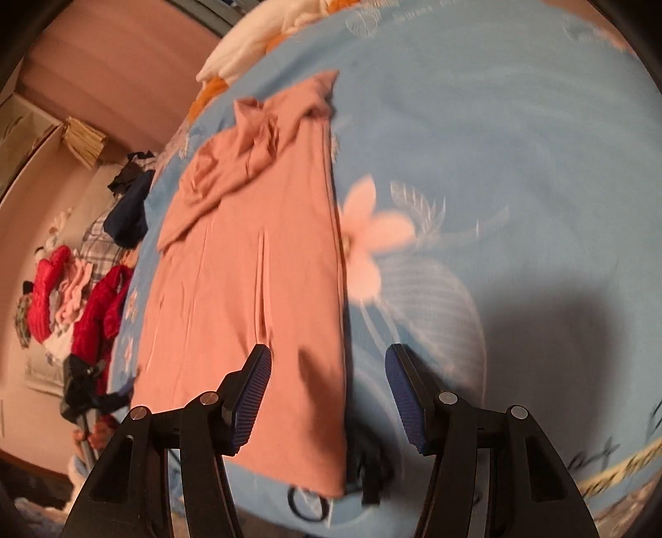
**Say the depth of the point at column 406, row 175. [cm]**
15.1 centimetres

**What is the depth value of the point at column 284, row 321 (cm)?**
16.7 centimetres

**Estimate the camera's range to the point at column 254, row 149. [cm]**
28.7 centimetres

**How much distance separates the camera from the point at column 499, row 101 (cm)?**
12.1 centimetres

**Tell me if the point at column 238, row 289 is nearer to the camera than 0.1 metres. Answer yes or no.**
No

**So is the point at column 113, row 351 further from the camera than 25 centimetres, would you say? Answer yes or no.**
Yes

